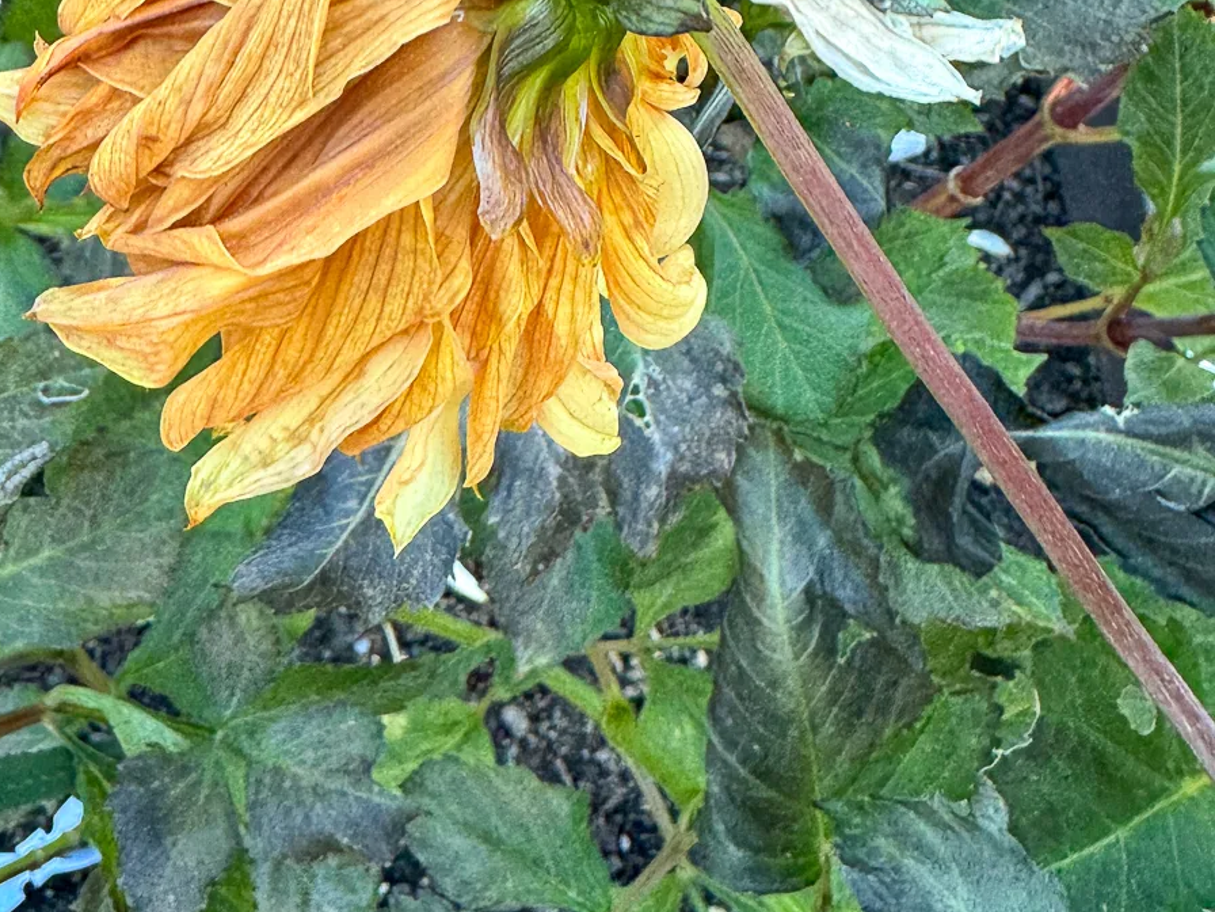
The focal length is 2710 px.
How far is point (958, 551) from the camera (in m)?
0.487
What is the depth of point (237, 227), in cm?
34.6
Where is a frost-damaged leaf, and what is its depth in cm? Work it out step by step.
Location: (798, 676)
Endpoints: (780, 889), (810, 463)
Size in the image = √((810 − 780)² + (889 − 463)²) = 427 px
True size ≈ 7.2 cm
Depth = focal length × true size ÷ size in the image = 2710 × 7.2 ÷ 427 = 45.7 cm
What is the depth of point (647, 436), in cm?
46.0
